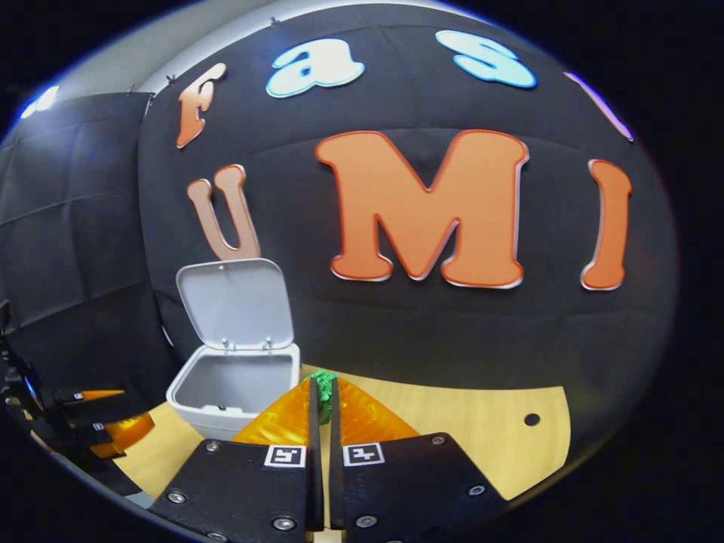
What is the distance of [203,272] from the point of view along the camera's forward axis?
1.017 feet

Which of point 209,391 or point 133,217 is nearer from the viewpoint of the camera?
point 209,391

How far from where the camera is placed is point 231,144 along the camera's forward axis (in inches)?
17.13

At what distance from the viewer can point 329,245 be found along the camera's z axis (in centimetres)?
44.9

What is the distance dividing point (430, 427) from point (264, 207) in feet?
2.13

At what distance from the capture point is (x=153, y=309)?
66.8cm

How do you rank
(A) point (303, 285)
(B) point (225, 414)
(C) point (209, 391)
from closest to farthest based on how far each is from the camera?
(B) point (225, 414)
(C) point (209, 391)
(A) point (303, 285)

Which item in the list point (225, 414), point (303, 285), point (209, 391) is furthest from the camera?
point (303, 285)

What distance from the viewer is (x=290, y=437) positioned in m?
0.07

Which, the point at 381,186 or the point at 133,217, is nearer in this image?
the point at 381,186

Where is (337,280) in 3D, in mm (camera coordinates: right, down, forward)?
(-48, 21, 474)

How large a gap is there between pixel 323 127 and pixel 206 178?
13.96 inches

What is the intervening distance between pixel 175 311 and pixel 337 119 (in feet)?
2.81

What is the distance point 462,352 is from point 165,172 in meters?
0.95

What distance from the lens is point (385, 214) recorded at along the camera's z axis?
38.3cm

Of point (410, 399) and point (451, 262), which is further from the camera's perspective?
point (410, 399)

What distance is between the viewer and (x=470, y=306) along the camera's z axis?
15.80 inches

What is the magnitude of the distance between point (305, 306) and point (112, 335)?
0.73m

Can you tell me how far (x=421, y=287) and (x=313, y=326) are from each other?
283 millimetres

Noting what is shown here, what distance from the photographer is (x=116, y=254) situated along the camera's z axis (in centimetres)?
52.7

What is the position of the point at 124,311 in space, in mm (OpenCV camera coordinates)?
(-831, 158, 536)

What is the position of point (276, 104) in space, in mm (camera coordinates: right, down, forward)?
(-150, -392, 361)

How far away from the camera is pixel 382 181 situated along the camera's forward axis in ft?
1.18
